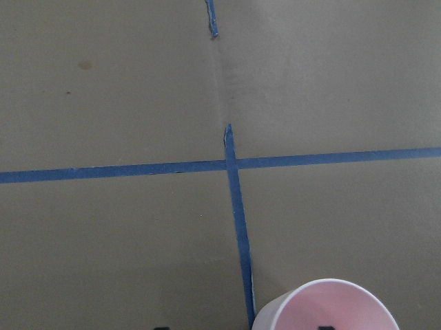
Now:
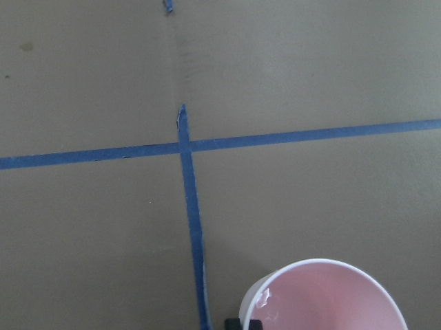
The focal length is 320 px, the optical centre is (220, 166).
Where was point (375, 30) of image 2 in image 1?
[405, 59]
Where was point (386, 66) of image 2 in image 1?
[417, 93]
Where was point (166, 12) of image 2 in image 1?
[212, 36]
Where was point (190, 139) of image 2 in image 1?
[236, 157]
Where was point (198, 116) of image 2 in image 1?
[243, 135]
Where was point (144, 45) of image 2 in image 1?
[193, 67]
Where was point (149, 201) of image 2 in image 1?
[200, 214]
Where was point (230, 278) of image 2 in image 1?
[275, 289]
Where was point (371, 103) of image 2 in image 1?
[403, 128]
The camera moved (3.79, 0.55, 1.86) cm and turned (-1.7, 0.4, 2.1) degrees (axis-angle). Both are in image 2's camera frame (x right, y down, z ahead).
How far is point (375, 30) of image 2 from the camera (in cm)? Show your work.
In image 1: (405, 59)
Lens distortion: small
Corrected for the turn = (405, 59) rotated by (1.7, -0.4, -2.1) degrees = (400, 42)
Disparity in x = 400 − 375 = 25 px
Pixels from centre = 400 − 220 = 180 px
Depth = (focal length × move right − pixels from centre × move ahead) / disparity = (320 × 3.79 − 180 × 1.86) / 25 = (1212.8 − 334.8) / 25 = 878 / 25 = 35.1 cm
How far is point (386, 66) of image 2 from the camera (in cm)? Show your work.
In image 1: (417, 93)
Lens distortion: small
Corrected for the turn = (417, 93) rotated by (1.7, -0.4, -2.1) degrees = (412, 76)
Disparity in x = 412 − 386 = 26 px
Pixels from centre = 412 − 220 = 192 px
Depth = (focal length × move right − pixels from centre × move ahead) / disparity = (320 × 3.79 − 192 × 1.86) / 26 = (1212.8 − 357.12) / 26 = 855.68 / 26 = 32.9 cm
